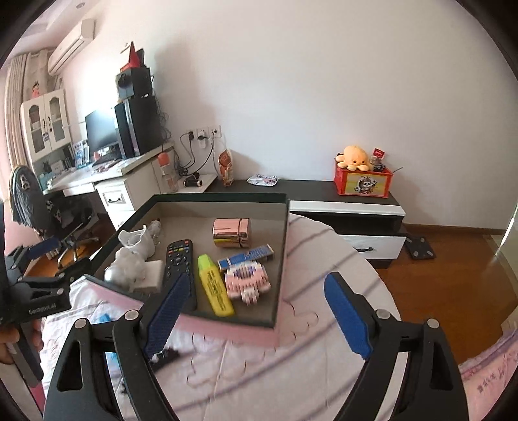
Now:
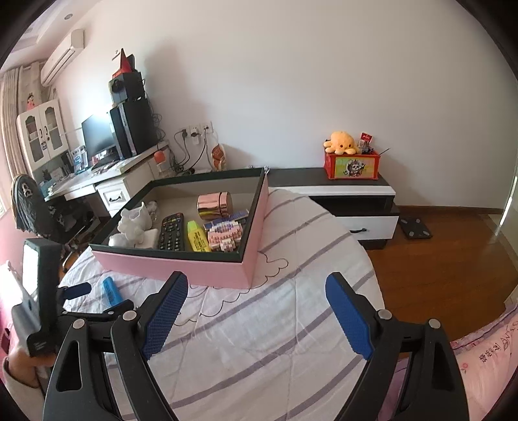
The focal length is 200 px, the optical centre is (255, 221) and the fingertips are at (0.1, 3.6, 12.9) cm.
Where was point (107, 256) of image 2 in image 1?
[103, 291]
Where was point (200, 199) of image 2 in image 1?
[216, 224]
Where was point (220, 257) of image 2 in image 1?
[246, 320]
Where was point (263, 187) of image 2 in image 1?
[290, 219]
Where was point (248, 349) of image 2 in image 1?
[276, 415]
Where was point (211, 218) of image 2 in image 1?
[228, 246]
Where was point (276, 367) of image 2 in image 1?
out of view
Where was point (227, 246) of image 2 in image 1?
[250, 298]
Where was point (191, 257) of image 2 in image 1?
[209, 317]
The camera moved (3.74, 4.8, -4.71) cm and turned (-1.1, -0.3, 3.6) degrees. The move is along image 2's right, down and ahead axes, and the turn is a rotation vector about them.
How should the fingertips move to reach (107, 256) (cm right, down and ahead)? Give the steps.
In image 1: (103, 291)
Lens distortion: too large to triangulate
Depth ≈ 25.3 cm
Right of the camera ≈ -23.7 cm
Down from the camera ≈ 5.7 cm
Offset = (right, down, depth) - fingertips = (-23.7, 5.7, 25.3) - (0.1, 3.6, 12.9) = (-23.8, 2.1, 12.4) cm
Between the fingers? no
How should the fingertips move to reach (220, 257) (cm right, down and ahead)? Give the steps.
In image 1: (246, 320)
Lens distortion: too large to triangulate
Depth ≈ 20.5 cm
Right of the camera = (x - centre x) · depth / focal length = (220 - 255) · 20.5 / 200 = -3.6 cm
Down from the camera = (y - centre y) · depth / focal length = (257 - 221) · 20.5 / 200 = 3.7 cm
Offset = (right, down, depth) - fingertips = (-3.6, 3.7, 20.5) - (0.1, 3.6, 12.9) = (-3.7, 0.1, 7.6) cm
Between the fingers? no
